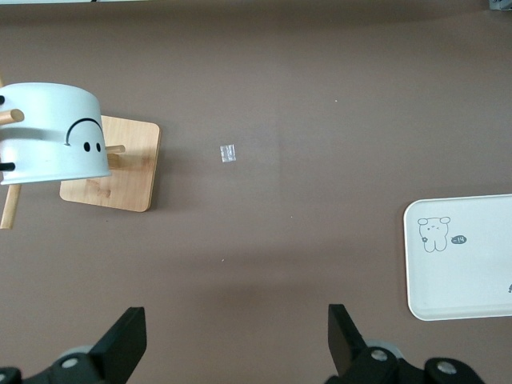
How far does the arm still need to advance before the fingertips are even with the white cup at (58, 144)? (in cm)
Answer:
12.3 cm more.
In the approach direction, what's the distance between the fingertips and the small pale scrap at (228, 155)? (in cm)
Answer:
Roughly 40.6 cm.
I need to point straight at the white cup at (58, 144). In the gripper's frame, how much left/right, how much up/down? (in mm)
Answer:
It's 171 mm to the left and 98 mm up in the gripper's frame.
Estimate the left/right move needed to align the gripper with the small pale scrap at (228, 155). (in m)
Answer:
My estimate is 0.045 m to the left.
